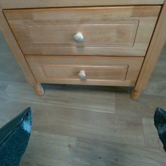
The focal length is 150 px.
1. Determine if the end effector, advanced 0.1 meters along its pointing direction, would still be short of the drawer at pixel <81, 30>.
Yes.
